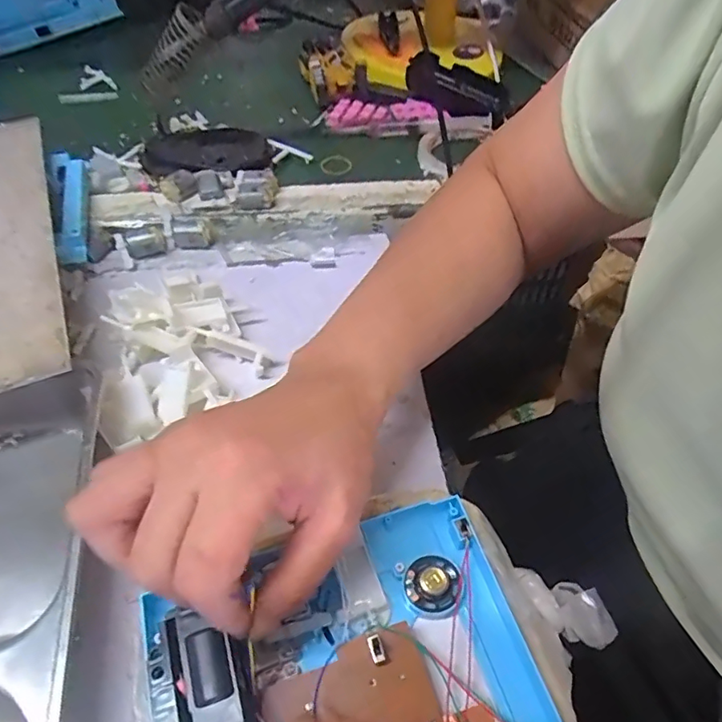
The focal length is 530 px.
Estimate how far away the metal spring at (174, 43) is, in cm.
42.9
